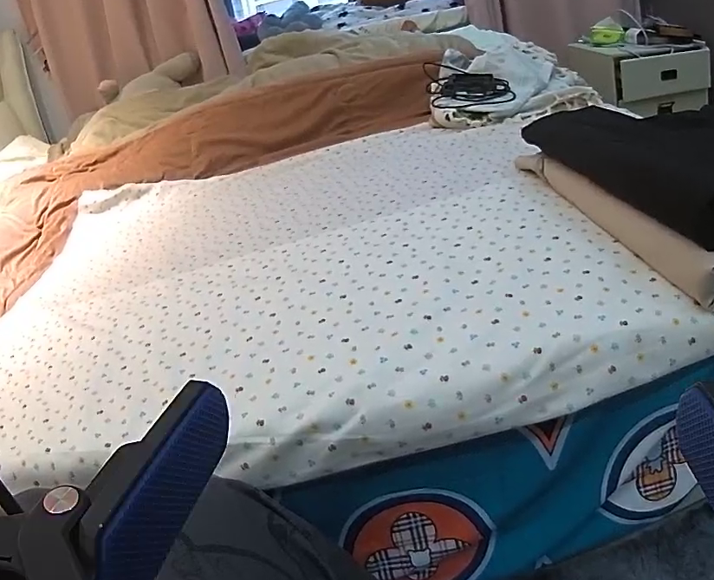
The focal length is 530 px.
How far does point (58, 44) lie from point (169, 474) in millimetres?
2318

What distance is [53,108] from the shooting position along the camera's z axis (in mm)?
1934

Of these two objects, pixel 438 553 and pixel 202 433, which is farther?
pixel 438 553

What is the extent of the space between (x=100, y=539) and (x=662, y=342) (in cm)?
39.3

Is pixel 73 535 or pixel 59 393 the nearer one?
pixel 73 535

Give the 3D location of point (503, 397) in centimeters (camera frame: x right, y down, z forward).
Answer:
(10.1, 7.8, 37.3)

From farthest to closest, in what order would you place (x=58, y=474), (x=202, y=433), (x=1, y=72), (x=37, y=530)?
(x=1, y=72) > (x=58, y=474) > (x=202, y=433) > (x=37, y=530)

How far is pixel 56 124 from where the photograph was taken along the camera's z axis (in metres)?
1.961

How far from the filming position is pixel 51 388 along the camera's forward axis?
46.1cm

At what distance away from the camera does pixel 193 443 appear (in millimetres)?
118

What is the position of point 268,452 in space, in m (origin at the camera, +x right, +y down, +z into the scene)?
(-0.065, 0.115, 0.373)

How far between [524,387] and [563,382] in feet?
0.098

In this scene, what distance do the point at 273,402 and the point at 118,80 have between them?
196.9cm

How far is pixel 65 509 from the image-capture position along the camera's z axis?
86mm

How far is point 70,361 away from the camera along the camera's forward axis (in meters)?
0.499

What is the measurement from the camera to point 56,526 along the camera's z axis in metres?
0.082

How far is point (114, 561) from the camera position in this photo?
83 mm

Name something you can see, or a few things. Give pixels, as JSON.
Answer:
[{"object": "bed", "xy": [327, 285]}]
